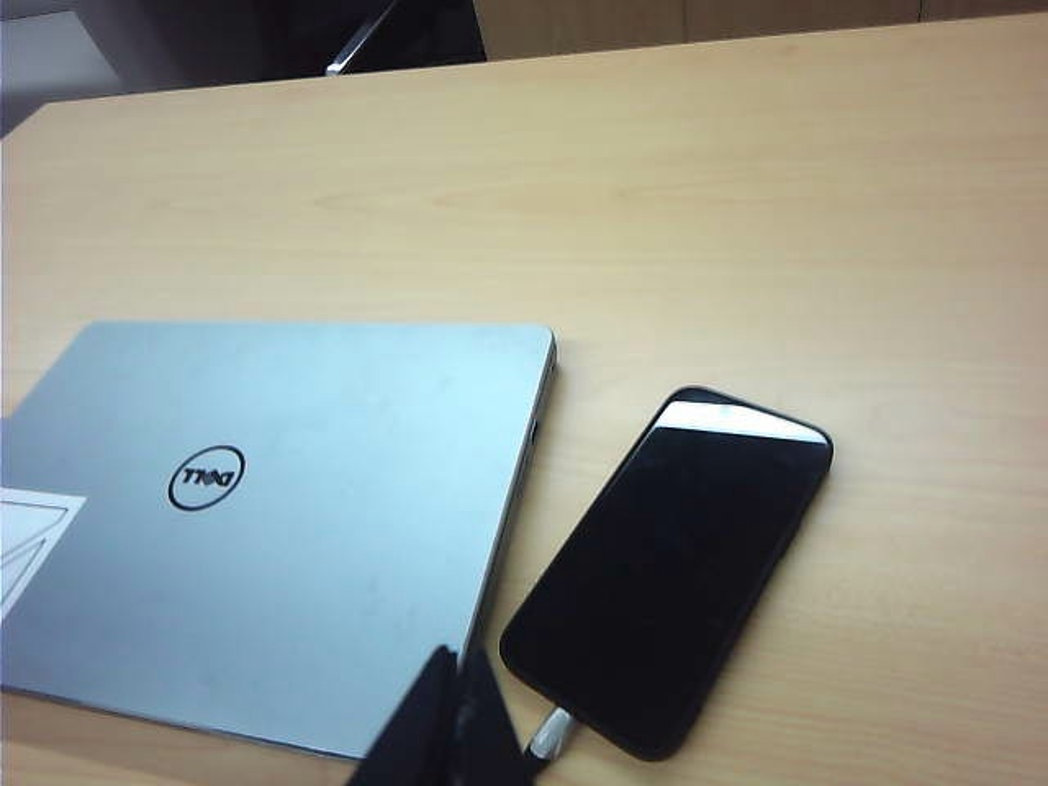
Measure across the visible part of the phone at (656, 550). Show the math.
Actual size ≈ 8.0 cm
Edges: (588, 510), (752, 607)
Apparent size = √((752 − 588)² + (607 − 510)²) = 191 px
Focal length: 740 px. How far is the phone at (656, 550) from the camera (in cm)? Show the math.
Depth = focal length × actual size / apparent size = 740 × 8.0 / 191 = 31.0 cm
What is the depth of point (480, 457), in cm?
35.5
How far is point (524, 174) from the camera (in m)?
0.557
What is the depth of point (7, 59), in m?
2.136
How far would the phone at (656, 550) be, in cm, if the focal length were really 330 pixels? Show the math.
Depth = focal length × actual size / apparent size = 330 × 8.0 / 191 = 13.8 cm
